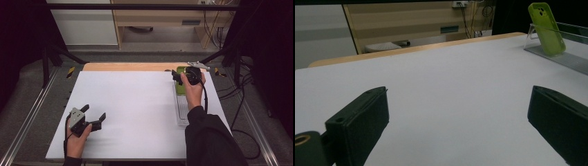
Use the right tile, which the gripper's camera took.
The distance between the camera and the phone case near (547, 29) comes out to 0.370 m.
In terms of distance to the camera, between the spot at pixel (355, 151) and the spot at pixel (526, 101) the larger belongs to the spot at pixel (526, 101).
From the viewpoint of this photo, the spot at pixel (305, 57) is 1.133 m away.
In this image, the depth of the spot at pixel (403, 76) is roughly 0.307 m.
Between the spot at pixel (540, 43) and the spot at pixel (370, 138), the more distant from the lens is the spot at pixel (540, 43).
The z-distance from the camera to the spot at pixel (437, 143) is 0.178 m.
Measured in 3D, the distance from the spot at pixel (437, 143) to the phone case near (547, 29) is 0.388 m.
